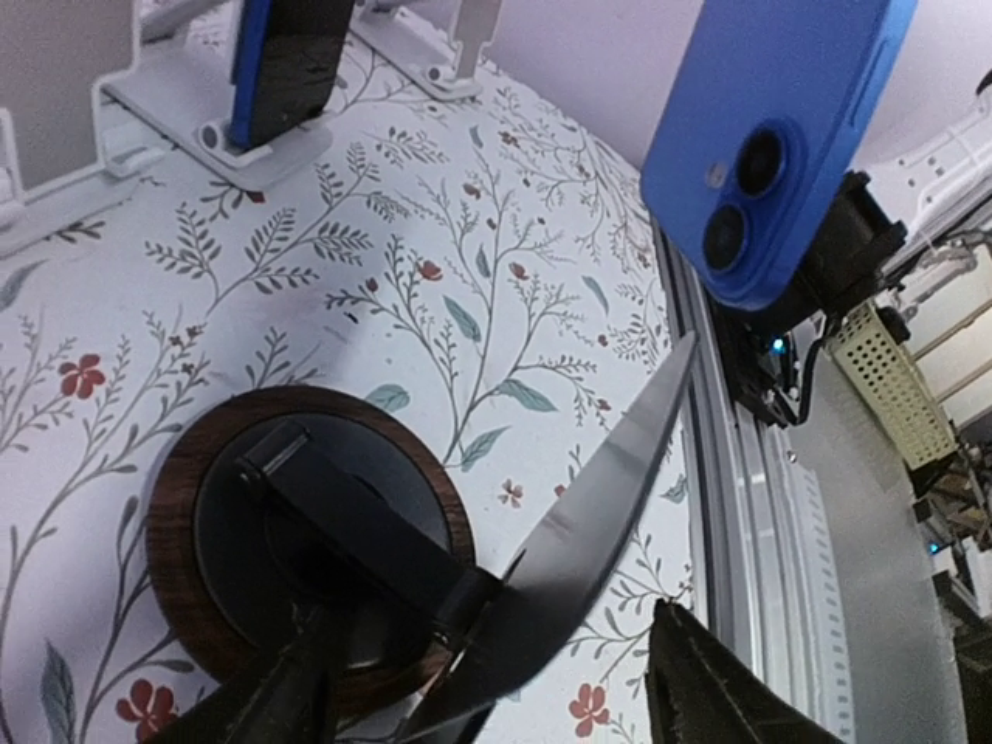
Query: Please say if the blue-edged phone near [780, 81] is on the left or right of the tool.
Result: Right.
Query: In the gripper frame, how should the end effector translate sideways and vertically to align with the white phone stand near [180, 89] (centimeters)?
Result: Left by 13.6 cm; up by 11.7 cm.
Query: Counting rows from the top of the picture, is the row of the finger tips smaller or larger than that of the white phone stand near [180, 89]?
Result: Larger.
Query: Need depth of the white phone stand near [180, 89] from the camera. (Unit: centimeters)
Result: Roughly 18.1 cm.
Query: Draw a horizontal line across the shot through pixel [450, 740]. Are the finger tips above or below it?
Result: Above.
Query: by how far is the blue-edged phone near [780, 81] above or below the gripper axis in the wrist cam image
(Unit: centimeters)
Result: Up by 10.2 cm.
